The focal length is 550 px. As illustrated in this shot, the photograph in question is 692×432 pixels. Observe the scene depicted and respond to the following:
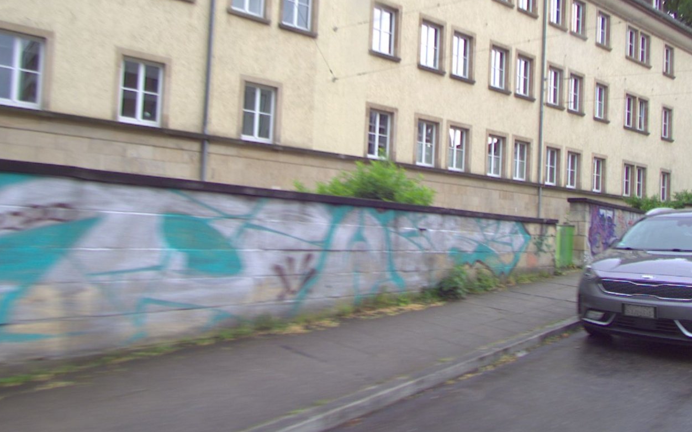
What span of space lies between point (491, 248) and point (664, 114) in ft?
97.3

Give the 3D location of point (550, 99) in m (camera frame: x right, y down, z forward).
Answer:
(9.84, -5.44, 26.48)

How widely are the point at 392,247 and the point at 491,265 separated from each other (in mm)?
2723

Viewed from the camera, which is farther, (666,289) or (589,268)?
(589,268)

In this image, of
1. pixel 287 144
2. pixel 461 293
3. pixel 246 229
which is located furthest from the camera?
pixel 287 144

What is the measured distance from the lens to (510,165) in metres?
24.7

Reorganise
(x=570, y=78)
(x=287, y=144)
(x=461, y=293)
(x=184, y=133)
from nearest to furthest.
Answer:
(x=461, y=293)
(x=184, y=133)
(x=287, y=144)
(x=570, y=78)

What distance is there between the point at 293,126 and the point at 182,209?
13.2 m

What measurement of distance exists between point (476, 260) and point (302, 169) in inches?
399

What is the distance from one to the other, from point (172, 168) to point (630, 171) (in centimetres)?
2668

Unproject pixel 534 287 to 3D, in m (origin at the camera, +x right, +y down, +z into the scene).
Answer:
(3.21, 1.18, 9.44)

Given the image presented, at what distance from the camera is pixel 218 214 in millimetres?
5464

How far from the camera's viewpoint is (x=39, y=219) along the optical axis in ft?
14.0

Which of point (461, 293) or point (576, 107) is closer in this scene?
point (461, 293)

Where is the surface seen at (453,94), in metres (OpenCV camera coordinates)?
(4.41, -4.79, 22.44)

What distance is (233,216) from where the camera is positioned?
5592 mm

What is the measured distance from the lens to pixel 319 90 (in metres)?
18.6

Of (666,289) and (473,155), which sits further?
(473,155)

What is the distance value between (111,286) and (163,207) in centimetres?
81

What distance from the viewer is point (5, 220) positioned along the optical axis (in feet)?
13.4

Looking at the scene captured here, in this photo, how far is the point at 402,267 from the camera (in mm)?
7631

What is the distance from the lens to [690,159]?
3521 cm

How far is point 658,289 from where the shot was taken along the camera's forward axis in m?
5.87
